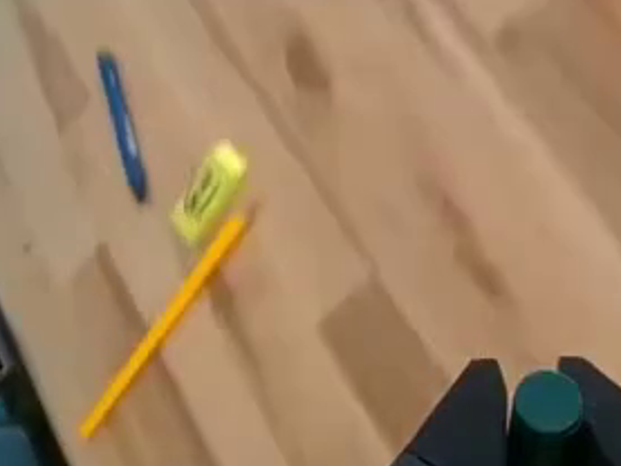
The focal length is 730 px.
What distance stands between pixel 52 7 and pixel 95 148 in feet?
0.309

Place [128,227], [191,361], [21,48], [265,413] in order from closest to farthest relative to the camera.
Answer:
[265,413] → [191,361] → [128,227] → [21,48]

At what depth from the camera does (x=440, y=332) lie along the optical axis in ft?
0.981

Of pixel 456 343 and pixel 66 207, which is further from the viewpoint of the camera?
pixel 66 207

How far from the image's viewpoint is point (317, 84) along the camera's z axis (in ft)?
1.135

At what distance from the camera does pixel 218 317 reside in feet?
1.224

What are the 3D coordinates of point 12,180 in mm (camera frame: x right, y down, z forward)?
(-171, -30, 478)

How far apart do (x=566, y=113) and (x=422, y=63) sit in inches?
2.74

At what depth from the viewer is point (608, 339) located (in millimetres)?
256

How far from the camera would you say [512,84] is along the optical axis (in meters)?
0.287

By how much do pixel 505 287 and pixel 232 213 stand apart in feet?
0.483

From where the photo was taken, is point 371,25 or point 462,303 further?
point 371,25

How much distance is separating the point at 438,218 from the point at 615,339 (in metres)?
0.089

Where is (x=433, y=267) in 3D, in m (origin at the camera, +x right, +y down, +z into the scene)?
(0.052, 0.015, 0.303)

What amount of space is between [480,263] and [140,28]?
237 mm

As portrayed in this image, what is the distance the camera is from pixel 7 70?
0.487 m

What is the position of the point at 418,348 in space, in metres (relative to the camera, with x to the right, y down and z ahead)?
(0.046, 0.049, 0.304)

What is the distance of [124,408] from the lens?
0.407 metres

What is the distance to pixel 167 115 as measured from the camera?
40.3 centimetres

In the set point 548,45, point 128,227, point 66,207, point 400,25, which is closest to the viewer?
point 548,45

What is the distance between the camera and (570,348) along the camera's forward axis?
26.5 cm

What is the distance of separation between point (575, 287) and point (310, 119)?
148 mm

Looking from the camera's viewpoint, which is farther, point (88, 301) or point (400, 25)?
point (88, 301)
